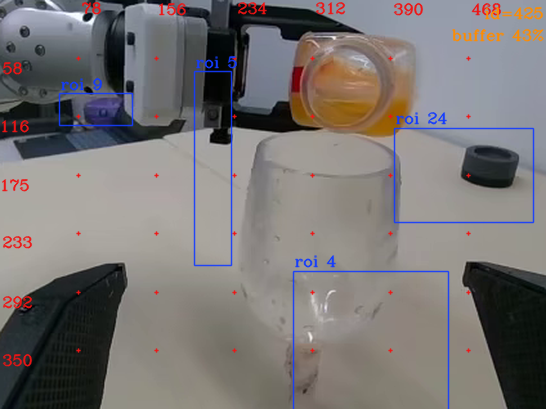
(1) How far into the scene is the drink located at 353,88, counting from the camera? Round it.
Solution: Close to 22 centimeters.
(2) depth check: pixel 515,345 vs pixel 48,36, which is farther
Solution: Looks like pixel 48,36.
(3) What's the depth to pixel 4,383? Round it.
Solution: 6 centimeters from the camera.
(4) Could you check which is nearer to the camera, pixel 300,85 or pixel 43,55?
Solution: Pixel 300,85 is in front.
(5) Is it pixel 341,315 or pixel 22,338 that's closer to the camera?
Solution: It looks like pixel 22,338 is nearer.
